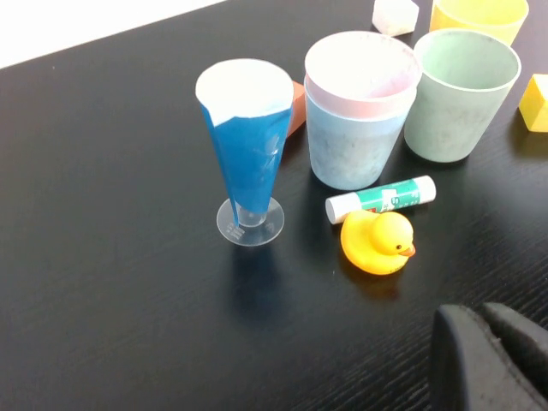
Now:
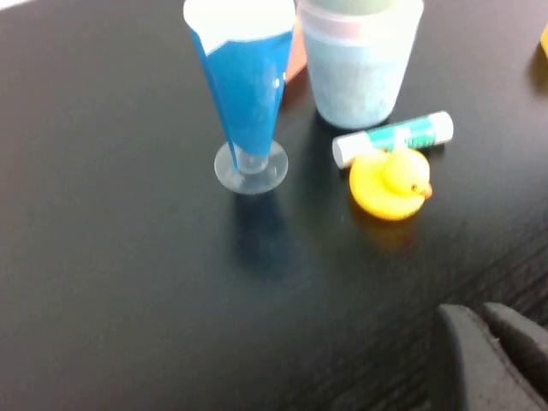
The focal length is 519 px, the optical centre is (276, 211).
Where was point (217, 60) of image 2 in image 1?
[223, 131]
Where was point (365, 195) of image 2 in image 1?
[354, 251]
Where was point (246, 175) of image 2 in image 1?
[245, 229]
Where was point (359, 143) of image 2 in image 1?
[350, 203]
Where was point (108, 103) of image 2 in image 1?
[118, 156]
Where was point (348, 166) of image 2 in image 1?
[340, 222]
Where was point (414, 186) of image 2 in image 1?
[399, 246]
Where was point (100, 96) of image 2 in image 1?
[110, 150]
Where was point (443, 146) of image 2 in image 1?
[426, 205]
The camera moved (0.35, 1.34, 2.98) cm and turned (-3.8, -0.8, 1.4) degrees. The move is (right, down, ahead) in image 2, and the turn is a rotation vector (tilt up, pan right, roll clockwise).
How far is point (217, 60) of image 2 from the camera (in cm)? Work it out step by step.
In image 1: (223, 131)
Lens distortion: small
Without the rotation = (223, 131) rotated by (3.8, 0.8, -1.4) degrees = (227, 97)
Shift in y = 97 - 60 = 37 px
Pixels from centre = 97 - 211 = -114 px
Depth = (focal length * move down - pixels from centre * move ahead) / shift = (519 * 1.34 - (-114) * 2.98) / 37 = (695.46 - (-339.72)) / 37 = 1035.18 / 37 = 28.0 cm
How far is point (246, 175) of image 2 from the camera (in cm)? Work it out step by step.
In image 1: (245, 229)
Lens distortion: small
Without the rotation = (245, 229) rotated by (3.8, 0.8, -1.4) degrees = (252, 195)
Shift in y = 195 - 175 = 20 px
Pixels from centre = 195 - 211 = -16 px
Depth = (focal length * move down - pixels from centre * move ahead) / shift = (519 * 1.34 - (-16) * 2.98) / 20 = (695.46 - (-47.68)) / 20 = 743.14 / 20 = 37.2 cm
